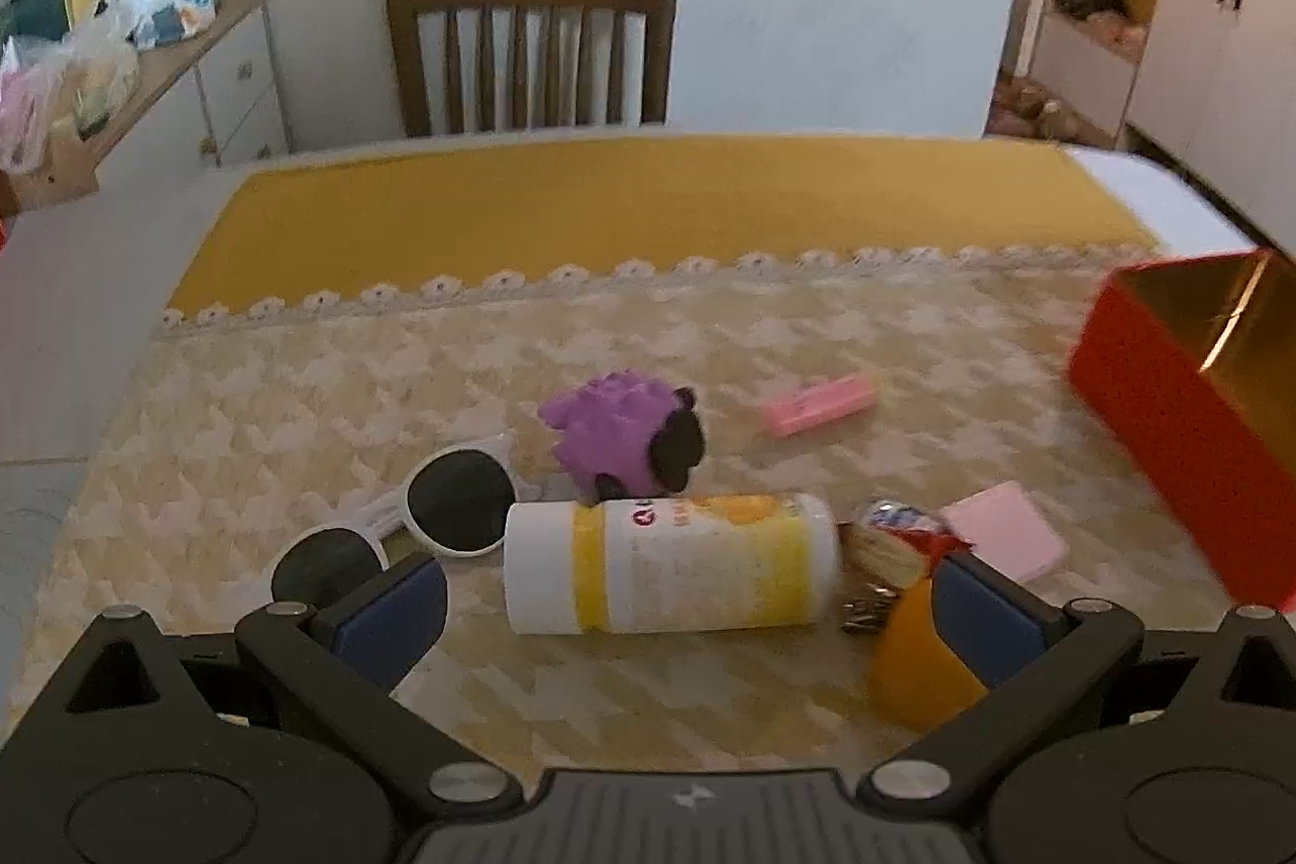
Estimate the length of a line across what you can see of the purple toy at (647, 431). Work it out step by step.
Actual size ≈ 5.5 cm
Edge pixels: (559, 464), (697, 414)
Size in the image = √((697 - 559)² + (464 - 414)²) = 147 px
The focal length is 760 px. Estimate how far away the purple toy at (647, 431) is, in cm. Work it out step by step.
Depth = focal length × actual size / size in the image = 760 × 5.5 / 147 = 28.4 cm
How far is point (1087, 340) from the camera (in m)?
0.34
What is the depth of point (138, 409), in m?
0.31
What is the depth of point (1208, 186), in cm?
199.7
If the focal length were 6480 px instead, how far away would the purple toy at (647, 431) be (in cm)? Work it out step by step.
Depth = focal length × actual size / size in the image = 6480 × 5.5 / 147 = 242.4 cm
